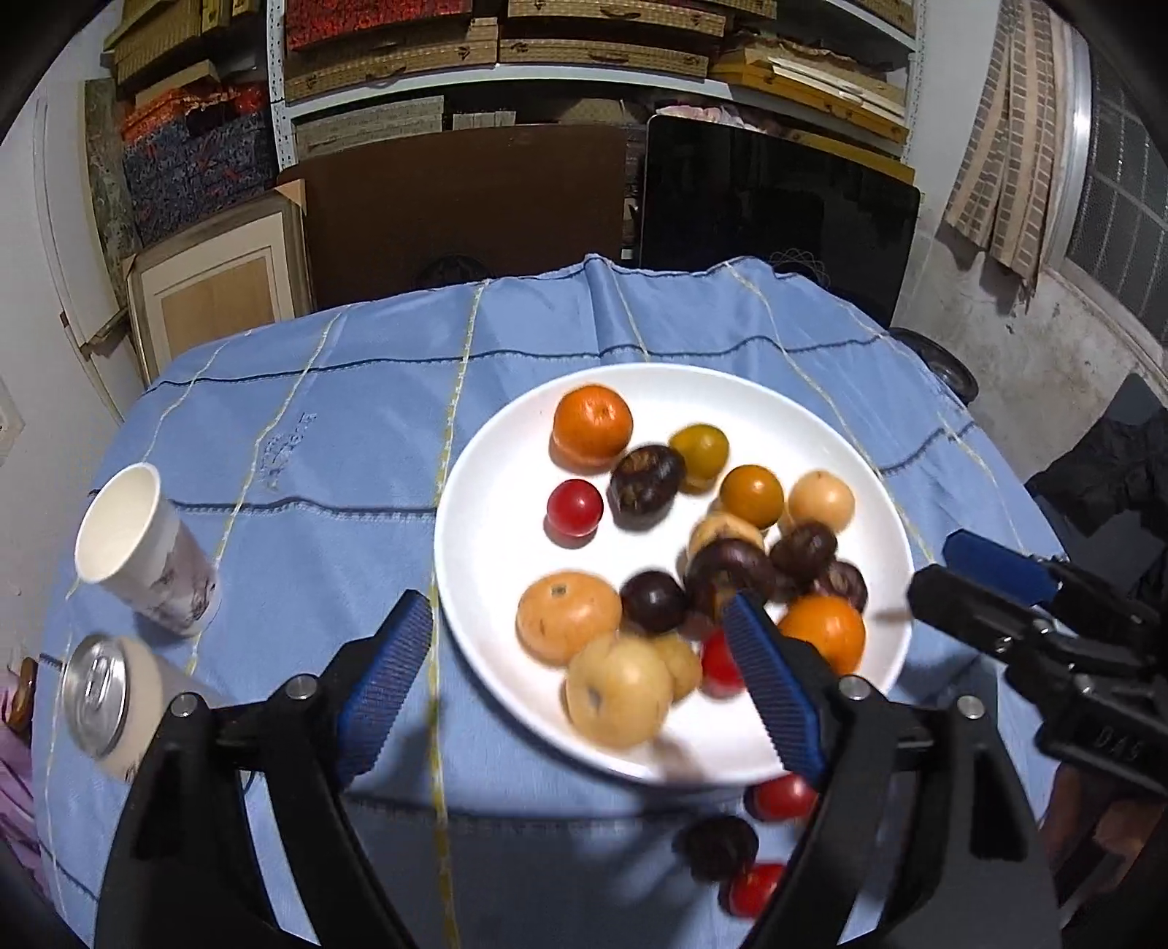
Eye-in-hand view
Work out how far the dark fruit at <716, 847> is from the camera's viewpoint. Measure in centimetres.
Approximately 12.1 cm.
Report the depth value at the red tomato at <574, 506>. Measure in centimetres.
Close to 22.1 cm.
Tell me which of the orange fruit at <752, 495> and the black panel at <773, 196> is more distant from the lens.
Probably the black panel.
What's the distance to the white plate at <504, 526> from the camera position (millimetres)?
The depth is 234 mm.
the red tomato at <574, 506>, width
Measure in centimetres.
My estimate is 2.8 cm.
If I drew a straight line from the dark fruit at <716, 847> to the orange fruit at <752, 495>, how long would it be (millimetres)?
Roughly 169 mm.
